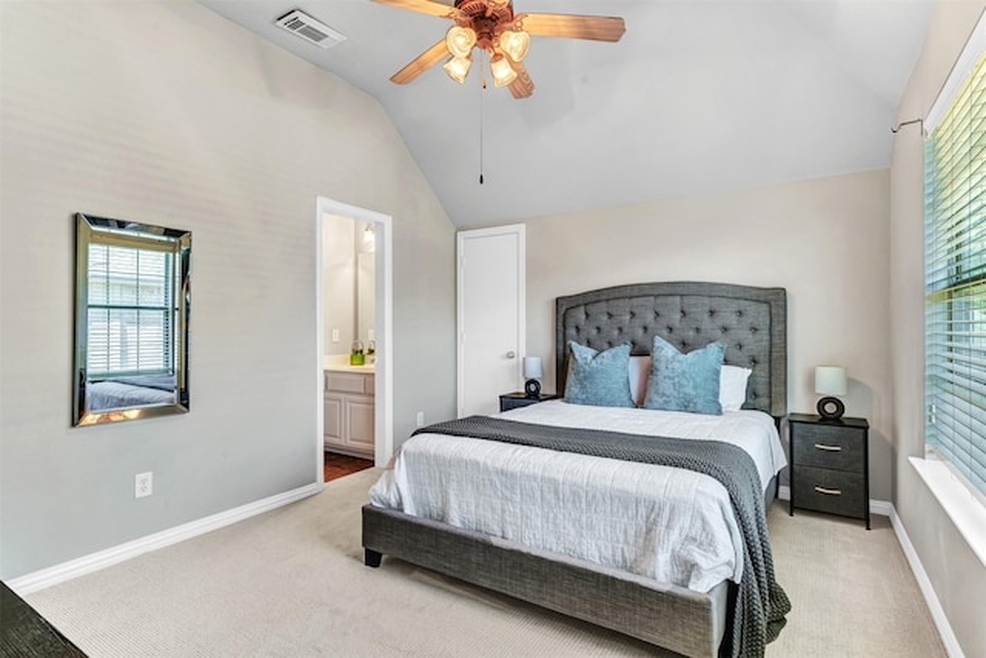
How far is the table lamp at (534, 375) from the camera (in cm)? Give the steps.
Endpoints: (533, 356), (533, 398)
Real size ≈ 36.5 cm
Apparent size = 398 - 356 = 42 px
Focal length ≈ 510 px
Distance = focal length × real size / apparent size = 510 × 36.5 / 42 = 443.2 cm
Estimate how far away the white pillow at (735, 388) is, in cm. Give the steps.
Endpoints: (736, 365), (727, 412)
Real size ≈ 33.0 cm
Apparent size = √((736 - 727)² + (412 - 365)²) = 48 px
Distance = focal length × real size / apparent size = 510 × 33.0 / 48 = 350.6 cm
